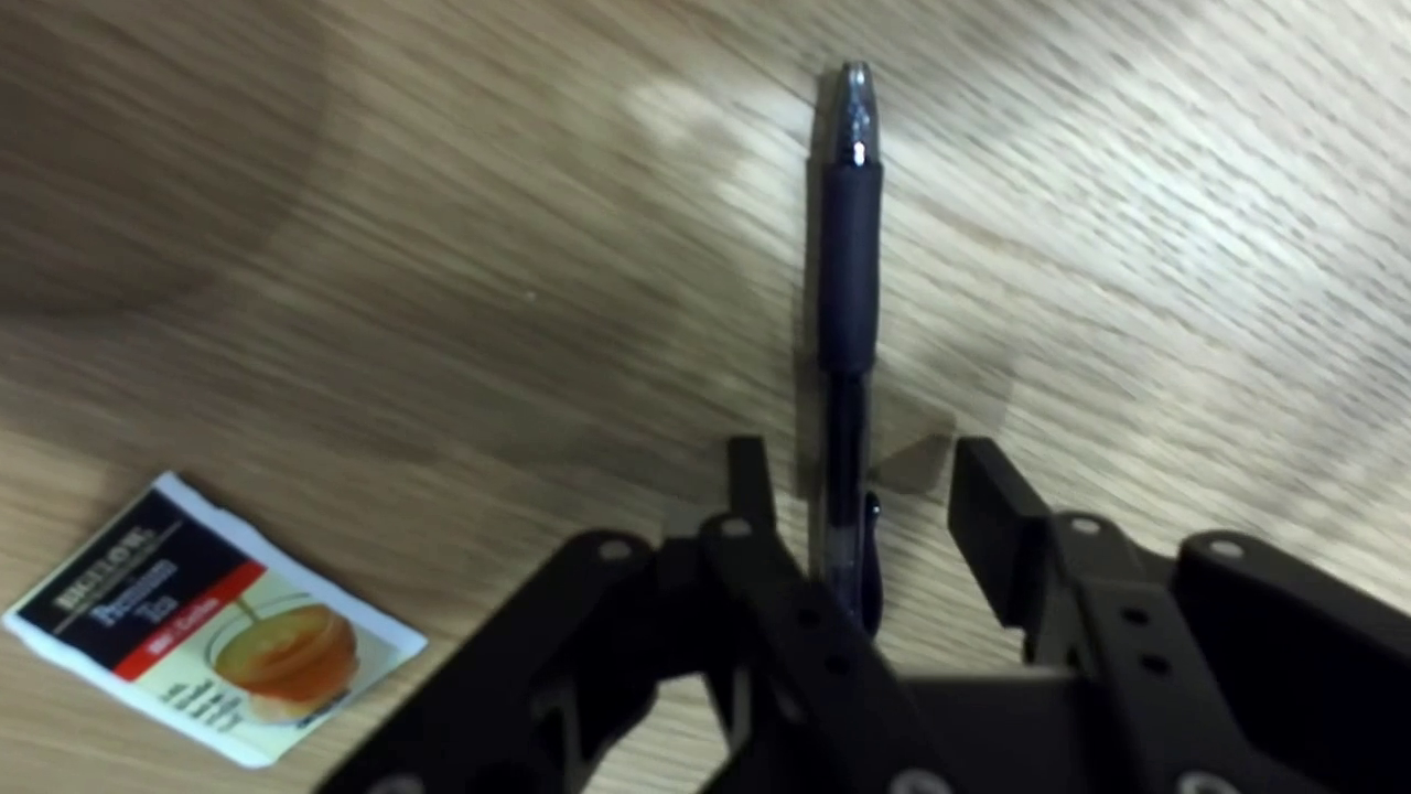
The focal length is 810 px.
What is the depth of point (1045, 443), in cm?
17.8
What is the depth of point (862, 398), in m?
0.160
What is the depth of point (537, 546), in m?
0.176
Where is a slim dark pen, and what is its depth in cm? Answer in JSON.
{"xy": [850, 224], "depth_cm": 14.2}
